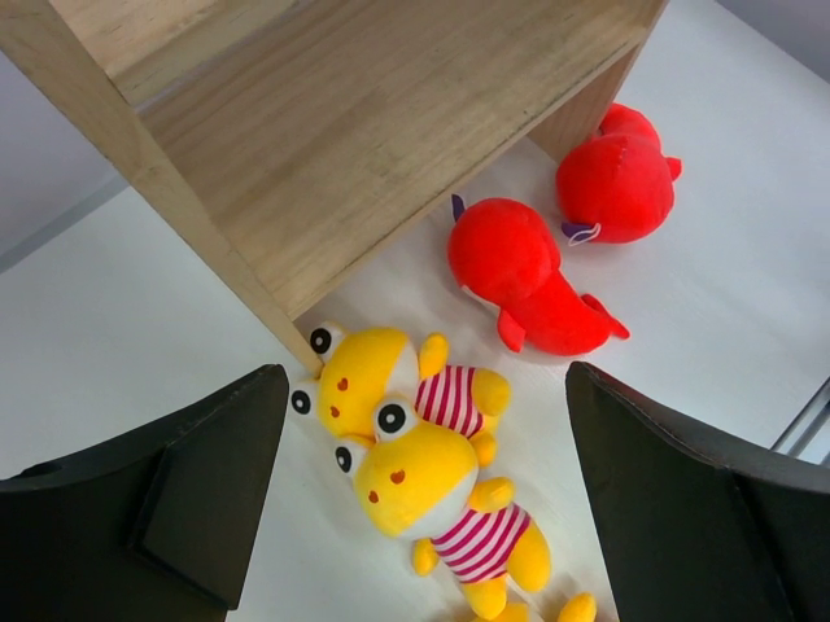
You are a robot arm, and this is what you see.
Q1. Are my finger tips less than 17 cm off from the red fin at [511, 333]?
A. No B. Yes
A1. A. No

